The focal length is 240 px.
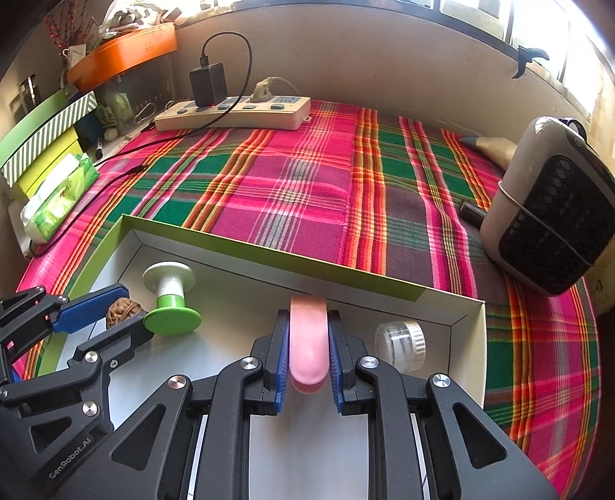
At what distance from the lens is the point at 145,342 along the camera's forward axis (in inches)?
4.64

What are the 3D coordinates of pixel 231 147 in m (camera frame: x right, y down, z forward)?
(-0.084, -0.127, 0.241)

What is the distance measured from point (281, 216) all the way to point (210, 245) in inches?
2.58

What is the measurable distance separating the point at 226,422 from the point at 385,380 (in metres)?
0.052

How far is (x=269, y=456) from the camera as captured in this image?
0.088 metres

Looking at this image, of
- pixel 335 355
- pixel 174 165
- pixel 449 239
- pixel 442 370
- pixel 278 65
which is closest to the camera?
pixel 335 355

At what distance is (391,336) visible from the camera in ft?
0.332

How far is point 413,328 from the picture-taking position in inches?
3.98

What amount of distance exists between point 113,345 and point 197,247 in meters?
0.078

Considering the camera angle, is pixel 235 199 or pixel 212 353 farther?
pixel 235 199

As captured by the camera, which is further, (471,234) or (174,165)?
(174,165)

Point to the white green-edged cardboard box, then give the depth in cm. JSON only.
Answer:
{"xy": [269, 254], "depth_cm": 11.9}

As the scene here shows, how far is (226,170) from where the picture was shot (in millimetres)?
216

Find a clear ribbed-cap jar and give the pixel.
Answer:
(399, 341)

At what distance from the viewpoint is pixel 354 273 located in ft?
0.366

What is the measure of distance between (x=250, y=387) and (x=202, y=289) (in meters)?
0.088

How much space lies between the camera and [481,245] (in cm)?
16.3

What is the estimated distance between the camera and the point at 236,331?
12.6 centimetres

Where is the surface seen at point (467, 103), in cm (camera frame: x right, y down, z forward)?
(28.0, -26.8, 27.0)
